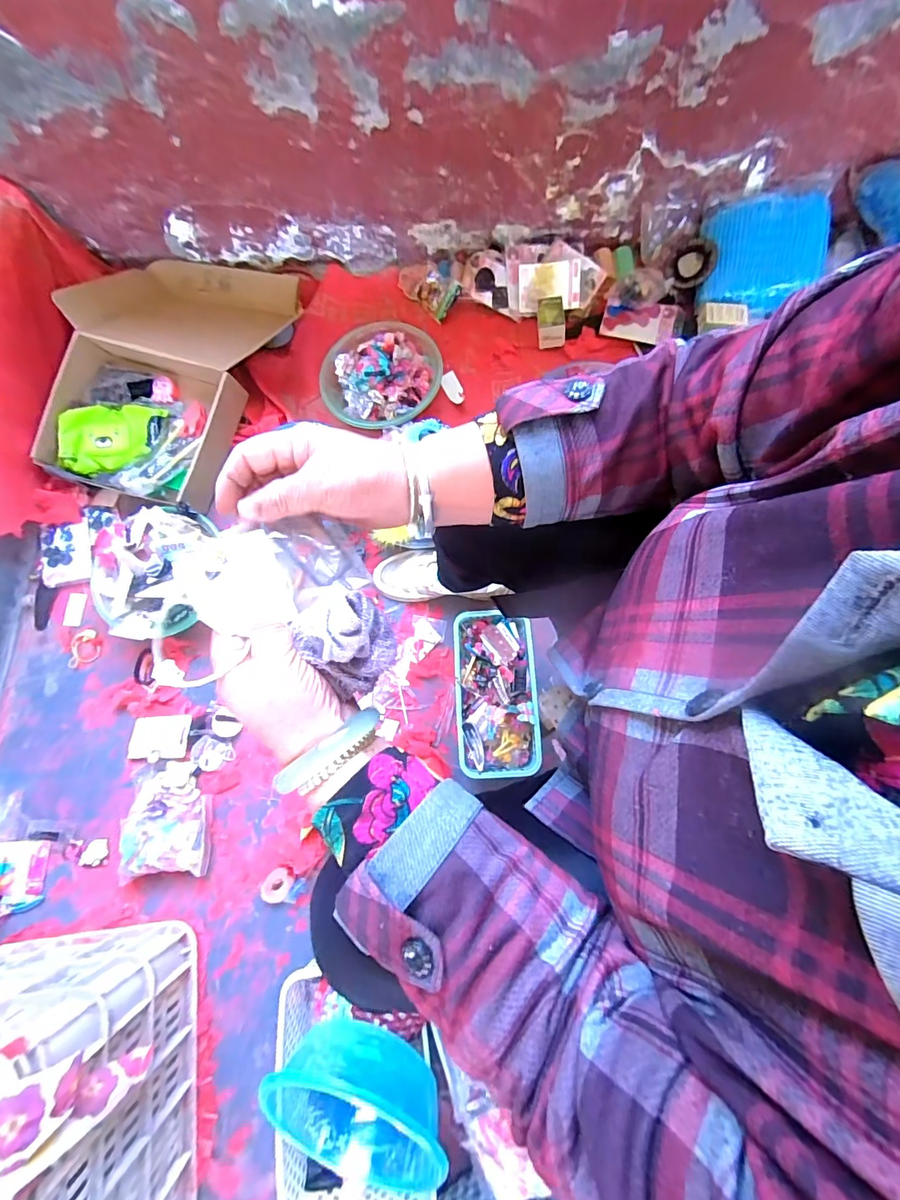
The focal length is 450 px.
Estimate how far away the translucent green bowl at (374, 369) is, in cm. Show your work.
Opposite edges: (319, 376), (443, 376)
True size ≈ 24.4 cm
Apparent size = 443 − 319 = 124 px
Distance = focal length × true size / apparent size = 450 × 24.4 / 124 = 88.5 cm
